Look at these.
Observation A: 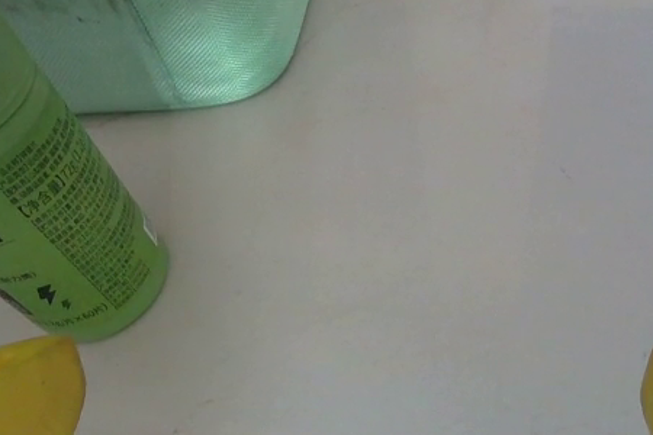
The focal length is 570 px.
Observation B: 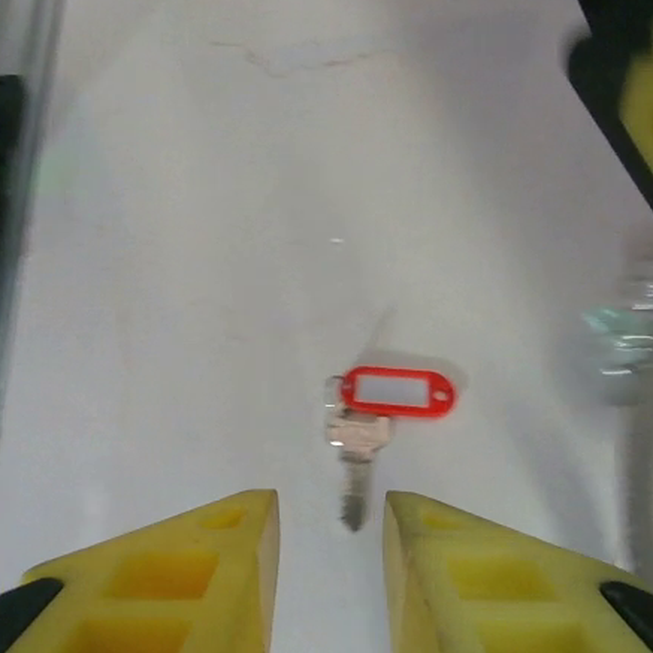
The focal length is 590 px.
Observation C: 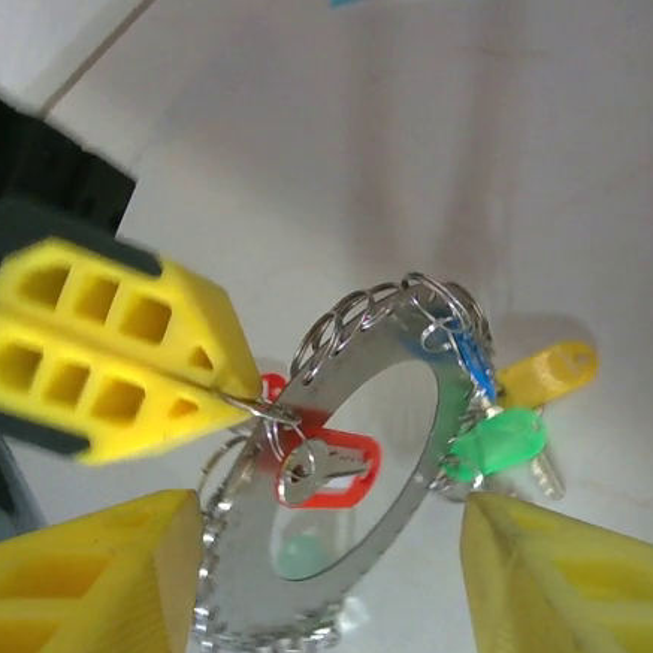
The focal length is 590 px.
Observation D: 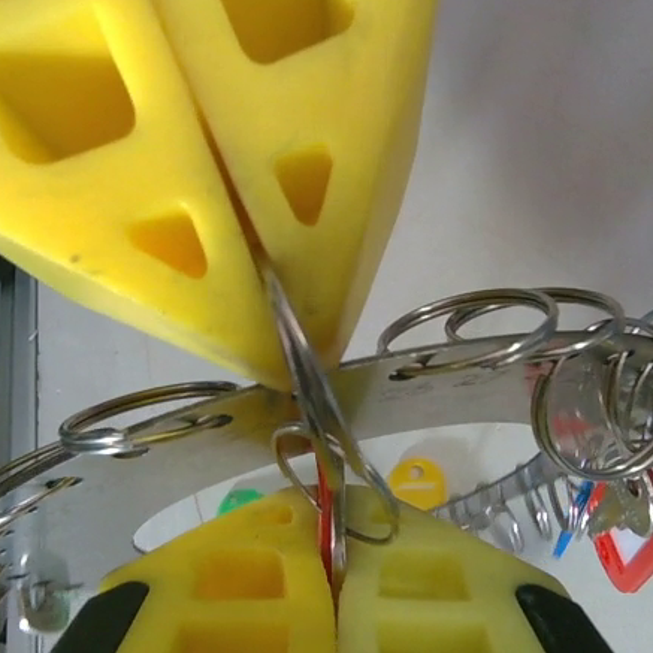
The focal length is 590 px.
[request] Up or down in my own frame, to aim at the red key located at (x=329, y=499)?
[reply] up
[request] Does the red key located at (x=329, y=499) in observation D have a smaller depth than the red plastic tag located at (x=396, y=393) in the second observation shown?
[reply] Yes.
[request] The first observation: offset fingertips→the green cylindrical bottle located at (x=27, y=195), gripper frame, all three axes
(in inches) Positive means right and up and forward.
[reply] [-3.4, 0.0, 2.2]
